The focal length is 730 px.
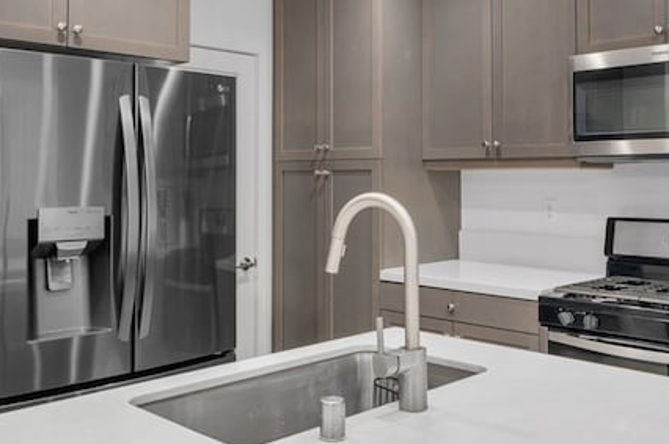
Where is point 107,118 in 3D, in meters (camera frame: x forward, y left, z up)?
(2.42, 0.75, 0.34)

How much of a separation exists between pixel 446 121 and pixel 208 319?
151 centimetres

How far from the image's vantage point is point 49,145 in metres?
2.30

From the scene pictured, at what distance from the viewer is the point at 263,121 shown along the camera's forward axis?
3.89 metres

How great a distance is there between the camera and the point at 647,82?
9.04 feet

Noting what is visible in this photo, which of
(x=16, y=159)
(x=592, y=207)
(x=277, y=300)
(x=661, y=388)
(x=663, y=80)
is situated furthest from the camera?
(x=277, y=300)

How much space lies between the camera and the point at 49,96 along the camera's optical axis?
2294 millimetres

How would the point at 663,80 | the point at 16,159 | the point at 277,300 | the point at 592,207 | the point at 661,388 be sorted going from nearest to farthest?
the point at 661,388 < the point at 16,159 < the point at 663,80 < the point at 592,207 < the point at 277,300

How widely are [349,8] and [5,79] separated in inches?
69.7

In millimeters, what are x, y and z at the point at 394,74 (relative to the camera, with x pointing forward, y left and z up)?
(3422, -288, 703)

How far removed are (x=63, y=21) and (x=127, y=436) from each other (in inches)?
73.7

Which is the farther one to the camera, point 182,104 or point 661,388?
point 182,104

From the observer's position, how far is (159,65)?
10.0 ft

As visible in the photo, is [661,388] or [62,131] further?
[62,131]

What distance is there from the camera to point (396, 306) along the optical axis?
3344mm

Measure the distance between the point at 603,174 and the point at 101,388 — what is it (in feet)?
7.47

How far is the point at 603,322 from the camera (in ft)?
8.50

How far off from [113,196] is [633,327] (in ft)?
6.00

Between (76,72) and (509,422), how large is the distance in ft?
5.82

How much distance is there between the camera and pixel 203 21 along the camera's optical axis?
3608mm

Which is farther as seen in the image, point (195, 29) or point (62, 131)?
point (195, 29)

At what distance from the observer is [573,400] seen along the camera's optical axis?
1.40 m

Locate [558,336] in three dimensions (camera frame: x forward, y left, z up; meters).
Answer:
(2.73, -0.84, -0.43)
